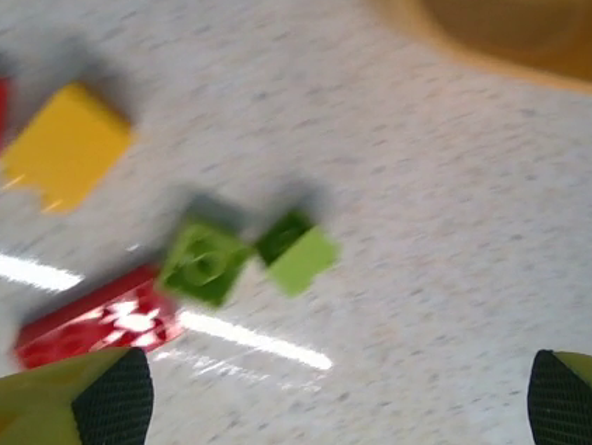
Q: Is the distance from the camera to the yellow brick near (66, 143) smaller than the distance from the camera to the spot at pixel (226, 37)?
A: yes
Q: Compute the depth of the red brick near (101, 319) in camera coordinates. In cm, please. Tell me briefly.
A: From the viewpoint of this photo, the red brick near (101, 319) is 24.1 cm away.
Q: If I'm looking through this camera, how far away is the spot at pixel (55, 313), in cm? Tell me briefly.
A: From the lens, the spot at pixel (55, 313) is about 24.9 cm away.
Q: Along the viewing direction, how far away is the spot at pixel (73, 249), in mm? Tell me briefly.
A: Along the camera's viewing axis, the spot at pixel (73, 249) is 247 mm out.
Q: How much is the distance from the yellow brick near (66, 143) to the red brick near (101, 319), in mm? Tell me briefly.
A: The distance from the yellow brick near (66, 143) to the red brick near (101, 319) is 79 mm.
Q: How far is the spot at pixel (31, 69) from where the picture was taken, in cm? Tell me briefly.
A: In this image, the depth of the spot at pixel (31, 69) is roughly 22.0 cm.
